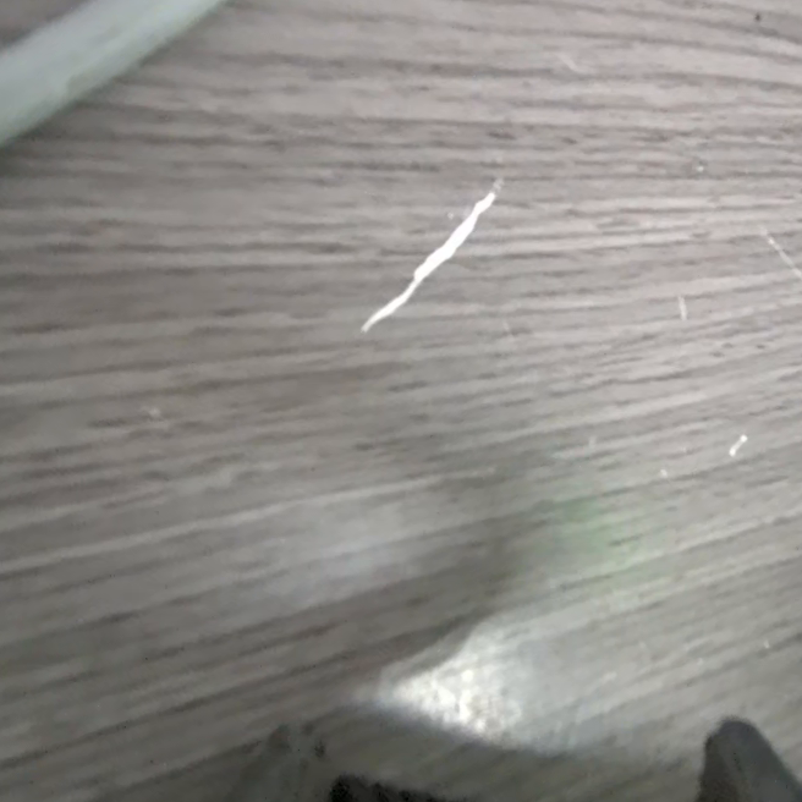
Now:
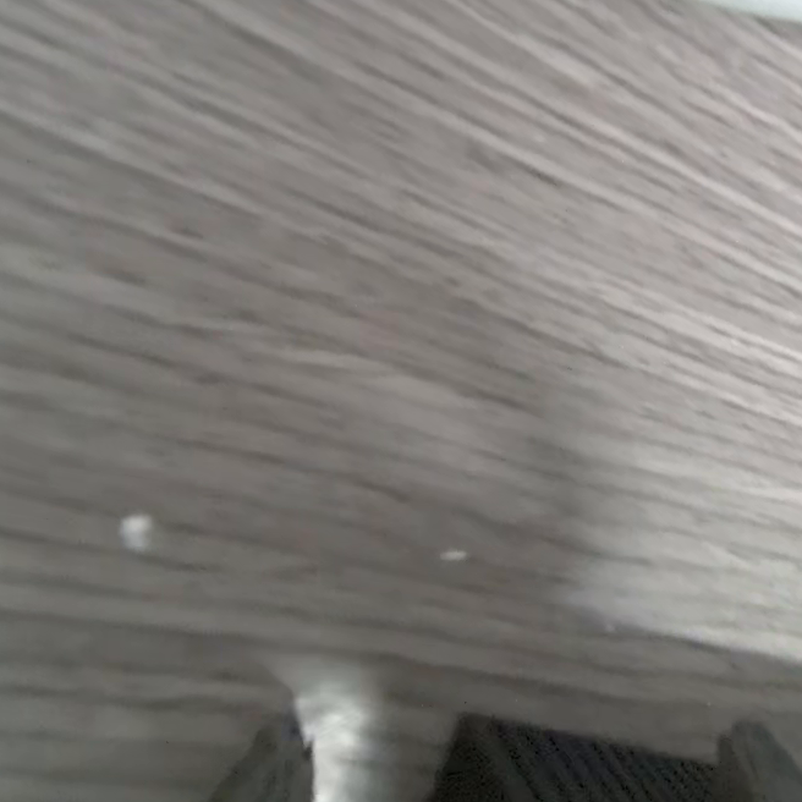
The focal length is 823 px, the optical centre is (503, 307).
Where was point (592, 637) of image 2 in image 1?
out of view
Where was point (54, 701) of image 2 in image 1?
out of view
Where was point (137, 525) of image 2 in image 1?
out of view
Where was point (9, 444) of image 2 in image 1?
out of view
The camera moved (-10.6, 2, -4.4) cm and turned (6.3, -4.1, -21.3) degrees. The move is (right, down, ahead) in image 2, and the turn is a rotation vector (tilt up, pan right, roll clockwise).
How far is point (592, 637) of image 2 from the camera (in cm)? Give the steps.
Match in image 1: out of view, so can't triangulate
Depth ≈ 11.4 cm
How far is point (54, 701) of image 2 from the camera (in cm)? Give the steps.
Match in image 1: out of view, so can't triangulate
Depth ≈ 8.6 cm
